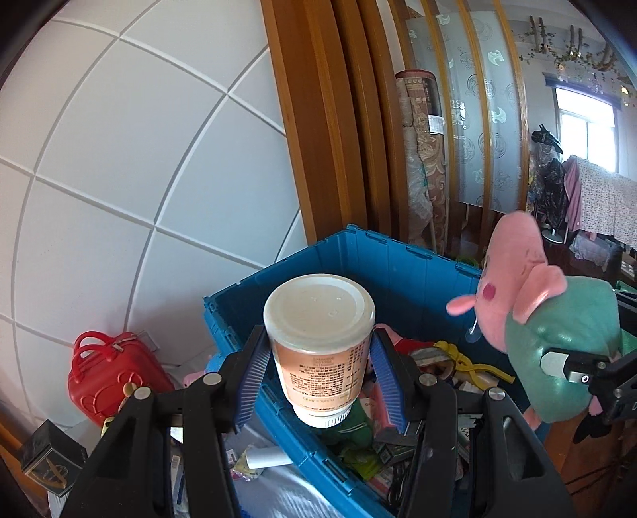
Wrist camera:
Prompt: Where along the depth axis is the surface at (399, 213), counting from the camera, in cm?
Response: That's 93.6cm.

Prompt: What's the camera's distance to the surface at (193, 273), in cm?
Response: The camera is 64.8cm from the surface at (193, 273).

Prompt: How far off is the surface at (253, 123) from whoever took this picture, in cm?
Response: Somewhere near 61.3cm.

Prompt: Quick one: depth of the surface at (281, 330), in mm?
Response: 102mm or so.

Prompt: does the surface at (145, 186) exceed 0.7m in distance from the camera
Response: No.

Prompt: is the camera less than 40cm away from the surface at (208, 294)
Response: No.

